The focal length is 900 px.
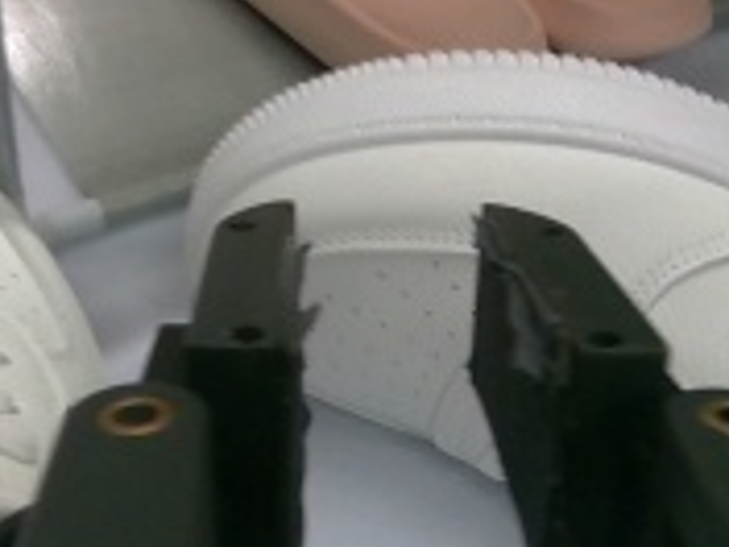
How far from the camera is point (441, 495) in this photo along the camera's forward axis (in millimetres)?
254

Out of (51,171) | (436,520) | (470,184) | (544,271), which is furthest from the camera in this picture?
(51,171)

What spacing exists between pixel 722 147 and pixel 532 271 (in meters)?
0.139

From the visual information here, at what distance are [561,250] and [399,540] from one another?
0.156m

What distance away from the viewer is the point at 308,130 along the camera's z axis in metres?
0.215

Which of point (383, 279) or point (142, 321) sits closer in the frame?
point (383, 279)

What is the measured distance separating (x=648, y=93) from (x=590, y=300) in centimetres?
14.1

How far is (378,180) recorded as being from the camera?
20.6 cm

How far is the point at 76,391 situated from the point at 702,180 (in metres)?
0.149

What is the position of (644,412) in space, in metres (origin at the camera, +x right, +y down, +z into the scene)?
(0.026, 0.013, 0.083)

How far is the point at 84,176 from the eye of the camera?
1.002ft

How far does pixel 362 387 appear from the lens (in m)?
0.230

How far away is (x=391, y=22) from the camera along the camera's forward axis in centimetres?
34.1

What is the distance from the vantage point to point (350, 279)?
0.211 metres

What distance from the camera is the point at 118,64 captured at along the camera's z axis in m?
0.349

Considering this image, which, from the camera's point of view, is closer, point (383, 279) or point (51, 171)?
point (383, 279)

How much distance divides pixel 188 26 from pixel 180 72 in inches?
1.22

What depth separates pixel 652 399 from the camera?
83 millimetres

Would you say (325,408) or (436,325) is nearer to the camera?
(436,325)

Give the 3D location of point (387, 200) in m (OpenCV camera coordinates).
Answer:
(0.005, -0.016, 0.205)

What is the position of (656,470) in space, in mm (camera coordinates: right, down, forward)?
(25, 17, 79)

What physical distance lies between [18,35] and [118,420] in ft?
1.030

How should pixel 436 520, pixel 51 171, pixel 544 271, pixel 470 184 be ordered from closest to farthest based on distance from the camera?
pixel 544 271 < pixel 470 184 < pixel 436 520 < pixel 51 171
